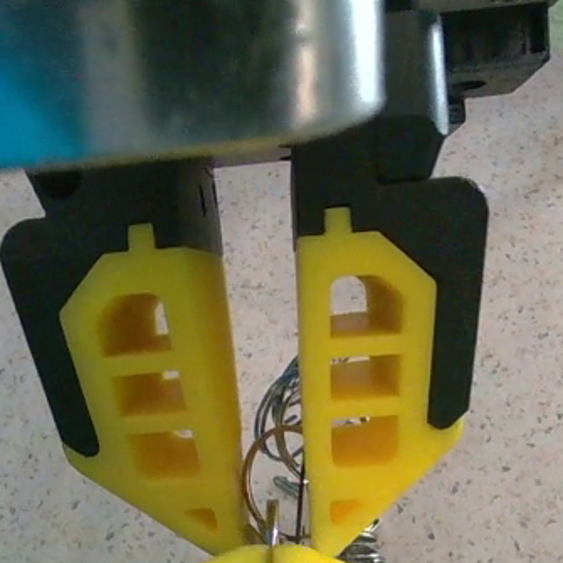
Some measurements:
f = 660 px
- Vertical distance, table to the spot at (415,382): 209 mm
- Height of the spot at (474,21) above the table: 226 mm
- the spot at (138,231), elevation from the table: 234 mm
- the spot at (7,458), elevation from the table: 0 mm
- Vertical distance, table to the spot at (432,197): 231 mm
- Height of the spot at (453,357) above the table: 211 mm
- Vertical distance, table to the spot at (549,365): 0 mm
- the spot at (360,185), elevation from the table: 234 mm
